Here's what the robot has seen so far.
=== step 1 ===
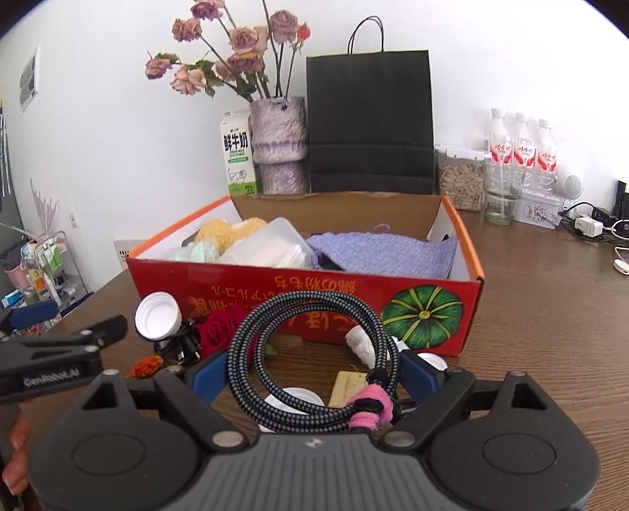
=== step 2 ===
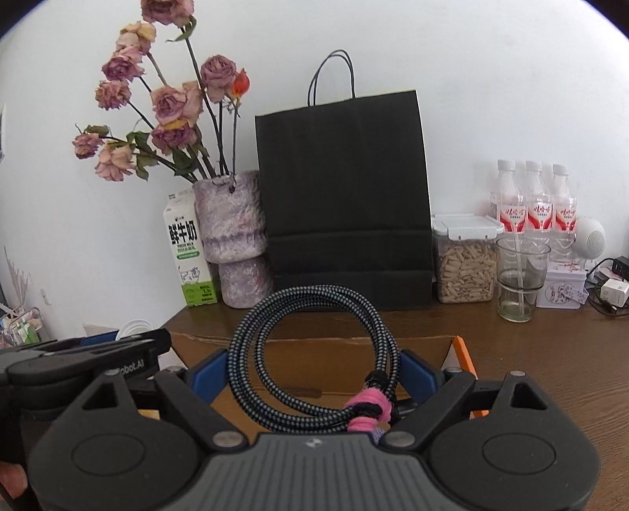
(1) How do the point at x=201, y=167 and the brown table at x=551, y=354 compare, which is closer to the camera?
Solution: brown table at x=551, y=354
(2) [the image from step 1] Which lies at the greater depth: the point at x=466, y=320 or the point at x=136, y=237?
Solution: point at x=136, y=237
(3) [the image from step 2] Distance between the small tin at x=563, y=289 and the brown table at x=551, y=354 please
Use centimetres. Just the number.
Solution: 14.3
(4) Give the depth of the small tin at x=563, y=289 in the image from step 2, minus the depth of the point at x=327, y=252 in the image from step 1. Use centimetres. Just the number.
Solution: 5.7
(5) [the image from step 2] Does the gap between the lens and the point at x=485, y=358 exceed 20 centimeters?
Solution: Yes.
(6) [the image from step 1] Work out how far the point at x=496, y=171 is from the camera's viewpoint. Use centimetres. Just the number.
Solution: 45.4
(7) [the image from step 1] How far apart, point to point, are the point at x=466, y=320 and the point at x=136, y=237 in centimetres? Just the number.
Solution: 121.3
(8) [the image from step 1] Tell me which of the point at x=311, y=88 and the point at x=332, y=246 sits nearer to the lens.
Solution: point at x=332, y=246
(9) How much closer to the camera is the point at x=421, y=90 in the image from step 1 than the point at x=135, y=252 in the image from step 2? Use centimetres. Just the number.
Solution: 27.2
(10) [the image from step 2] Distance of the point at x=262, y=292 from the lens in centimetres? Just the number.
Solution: 53.6
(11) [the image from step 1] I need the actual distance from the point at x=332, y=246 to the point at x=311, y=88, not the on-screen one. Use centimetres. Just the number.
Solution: 41.9
